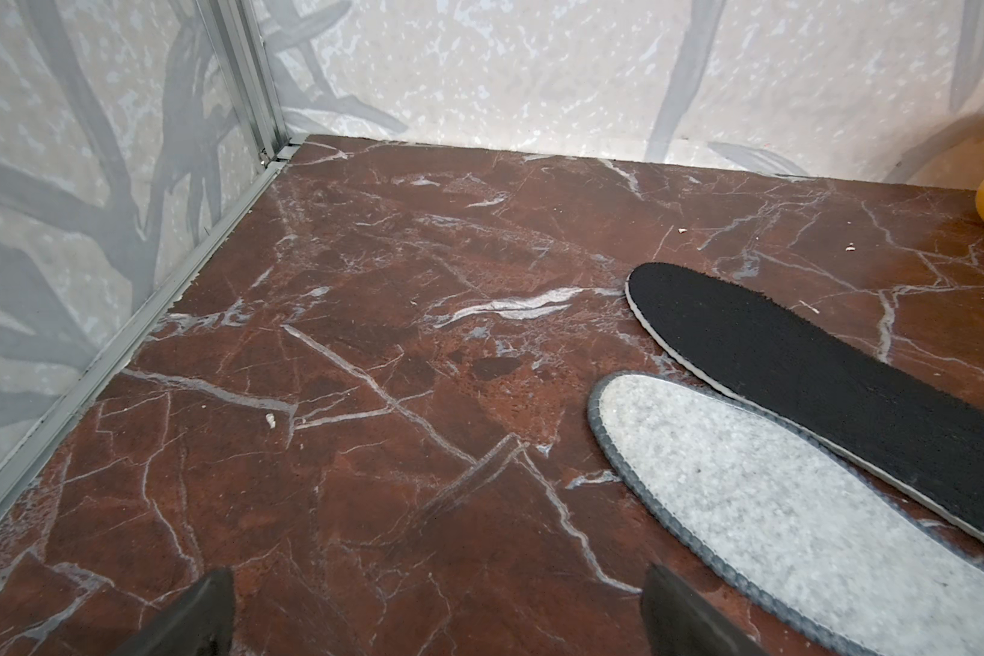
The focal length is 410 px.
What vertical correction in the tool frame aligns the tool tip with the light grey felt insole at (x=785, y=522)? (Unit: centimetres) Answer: 4.3 cm down
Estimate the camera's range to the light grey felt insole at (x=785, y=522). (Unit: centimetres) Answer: 16.6 cm
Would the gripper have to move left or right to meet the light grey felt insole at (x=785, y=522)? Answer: Right
